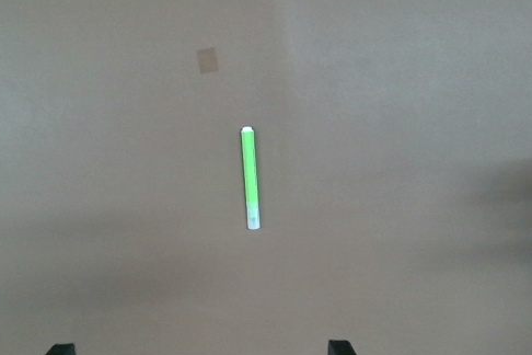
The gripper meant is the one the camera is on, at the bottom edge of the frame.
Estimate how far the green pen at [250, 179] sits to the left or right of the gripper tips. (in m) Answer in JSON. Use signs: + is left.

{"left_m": -0.034}

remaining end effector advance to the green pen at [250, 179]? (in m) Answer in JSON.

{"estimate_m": 0.393}

